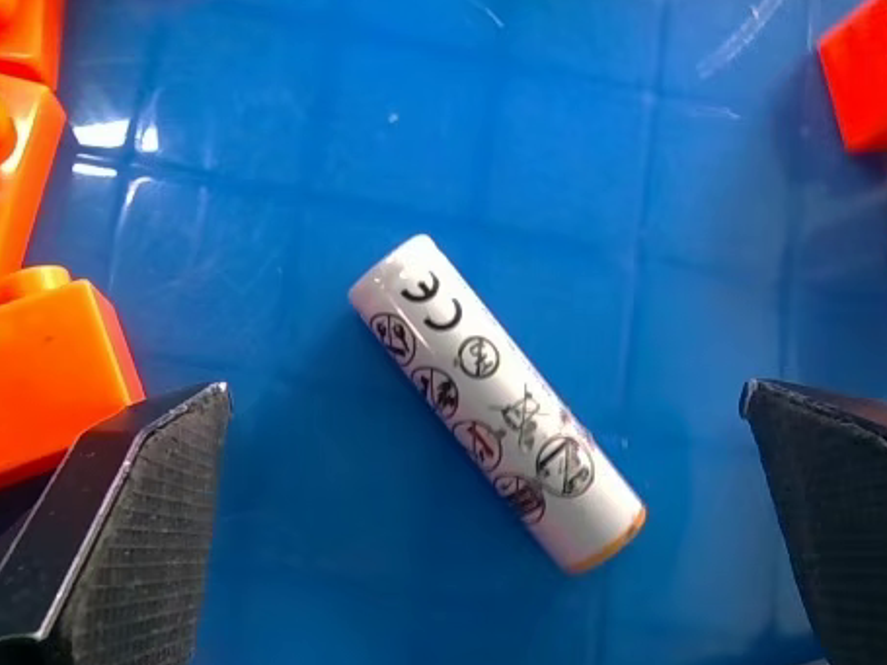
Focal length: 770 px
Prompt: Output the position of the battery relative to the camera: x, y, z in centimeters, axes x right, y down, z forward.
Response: [2.3, 1.4, 10.7]

